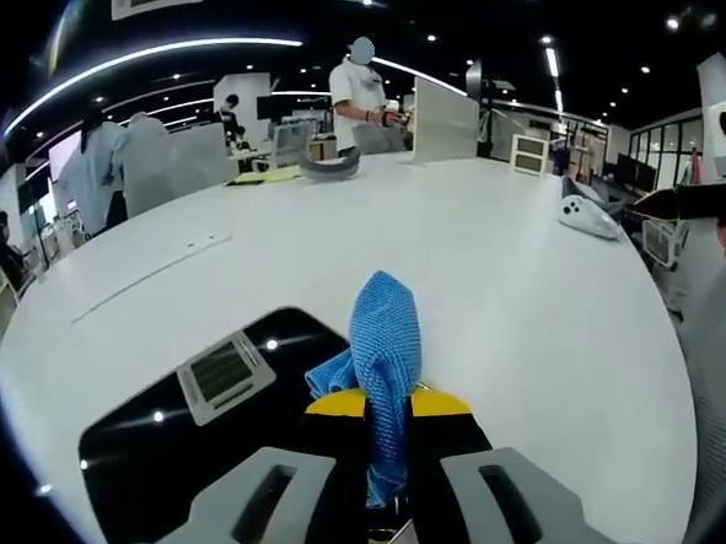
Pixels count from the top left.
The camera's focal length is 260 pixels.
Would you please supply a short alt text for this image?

A wide-angle view of a gripper grasping a blue cloth at a white table in a busy indoor workspace.

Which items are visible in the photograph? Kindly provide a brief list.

Gripper, blue cloth, black panel, white table, people, ceiling lights

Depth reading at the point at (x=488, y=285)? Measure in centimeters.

About 22 centimeters.

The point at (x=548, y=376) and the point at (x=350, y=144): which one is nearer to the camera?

The point at (x=548, y=376), it seems.

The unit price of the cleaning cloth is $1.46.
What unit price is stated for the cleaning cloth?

$1.46

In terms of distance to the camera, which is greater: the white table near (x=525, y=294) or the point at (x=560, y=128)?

That would be the point at (x=560, y=128).

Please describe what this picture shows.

A gripper with yellow-tipped jaws holds a blue cloth over a white table bearing a glossy black panel, while several people are present in the office-like room beyond.

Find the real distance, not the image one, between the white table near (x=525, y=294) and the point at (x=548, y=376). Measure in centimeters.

The distance is about 10 centimeters.

